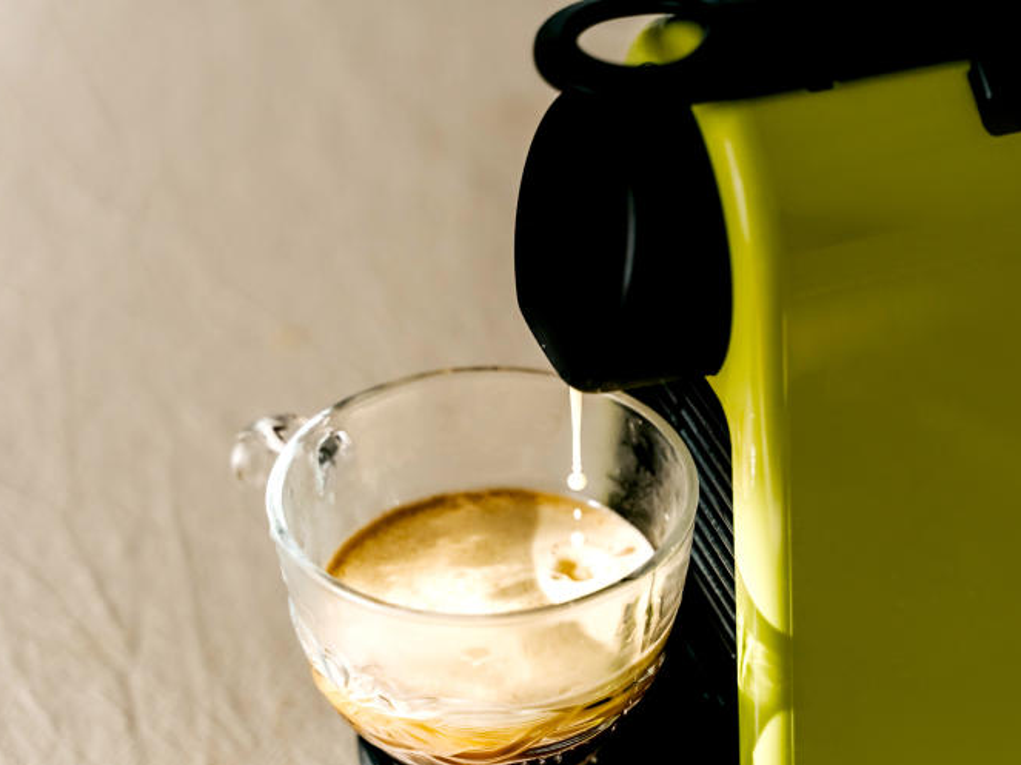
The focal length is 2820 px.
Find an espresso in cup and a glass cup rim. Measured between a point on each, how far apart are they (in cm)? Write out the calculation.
Espresso in cup: at (490, 667), depth ≈ 52.8 cm
Glass cup rim: at (473, 618), depth ≈ 51.6 cm
Difference across the image ≈ 1.0 cm
Depth difference = 52.8 - 51.6 = 1.2 cm
Total distance = √(difference across the image² + depth difference²) = √(1.0² + 1.2²) = 1.6 cm
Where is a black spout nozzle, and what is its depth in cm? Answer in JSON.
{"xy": [621, 243], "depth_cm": 49.5}
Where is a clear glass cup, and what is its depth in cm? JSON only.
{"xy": [473, 659], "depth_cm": 52.6}
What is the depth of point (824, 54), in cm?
49.1
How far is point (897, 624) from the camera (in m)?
0.528
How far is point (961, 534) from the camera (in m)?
0.524
